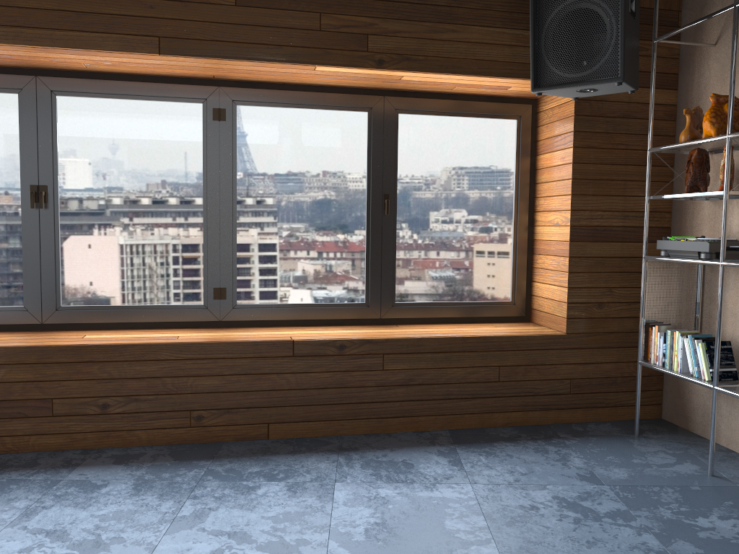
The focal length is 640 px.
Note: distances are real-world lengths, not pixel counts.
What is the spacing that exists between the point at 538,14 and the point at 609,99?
2.59 ft

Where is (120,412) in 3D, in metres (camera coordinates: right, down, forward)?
(-1.26, 0.69, 3.22)

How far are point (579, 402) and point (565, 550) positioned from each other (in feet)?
5.26

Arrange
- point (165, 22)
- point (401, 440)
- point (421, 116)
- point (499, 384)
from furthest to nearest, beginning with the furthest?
1. point (421, 116)
2. point (499, 384)
3. point (401, 440)
4. point (165, 22)

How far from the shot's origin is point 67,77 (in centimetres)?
347

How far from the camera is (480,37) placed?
11.4 ft

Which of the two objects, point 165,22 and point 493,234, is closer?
point 165,22

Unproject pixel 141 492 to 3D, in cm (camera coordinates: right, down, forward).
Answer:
(-96, 91, 270)

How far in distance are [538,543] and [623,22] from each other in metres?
2.25

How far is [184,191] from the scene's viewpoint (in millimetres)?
3658

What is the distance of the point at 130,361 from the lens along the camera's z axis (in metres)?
3.22

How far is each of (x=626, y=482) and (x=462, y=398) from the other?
99cm

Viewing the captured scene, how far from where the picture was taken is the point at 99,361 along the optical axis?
3.19 m

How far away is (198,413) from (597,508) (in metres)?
1.96

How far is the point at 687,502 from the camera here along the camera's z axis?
8.78ft

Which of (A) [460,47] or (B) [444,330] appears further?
(B) [444,330]

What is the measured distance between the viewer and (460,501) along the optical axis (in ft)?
8.70

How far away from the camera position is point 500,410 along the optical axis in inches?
144

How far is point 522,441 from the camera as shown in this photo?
341 centimetres

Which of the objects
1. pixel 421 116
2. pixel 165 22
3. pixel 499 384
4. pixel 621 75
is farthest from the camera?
pixel 421 116

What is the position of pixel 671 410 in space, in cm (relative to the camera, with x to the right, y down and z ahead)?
(179, 80, 379)

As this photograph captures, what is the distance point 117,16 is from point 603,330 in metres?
3.10

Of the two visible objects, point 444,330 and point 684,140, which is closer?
point 684,140
